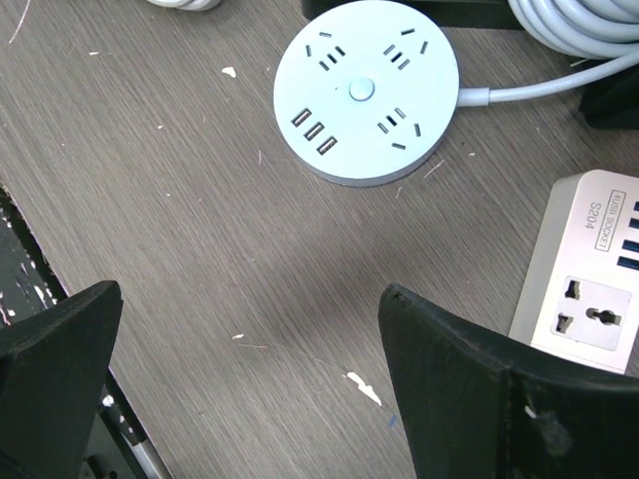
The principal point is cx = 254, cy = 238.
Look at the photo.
> What are the camera-frame x, y, z coordinates of the black adapter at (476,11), in centimeters? The axes are x right, y down, z forward.
13.2, -13.5, 26.2
> Give the 3D coordinates of the plug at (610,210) relative to the camera origin, in centimeters, with the axis convention x right, y down, z forward.
19.4, -1.6, 24.0
> Give the 3D coordinates of the white socket strip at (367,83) relative to the camera origin, in centimeters, with the axis convention x right, y down, z forward.
6.6, -9.1, 26.0
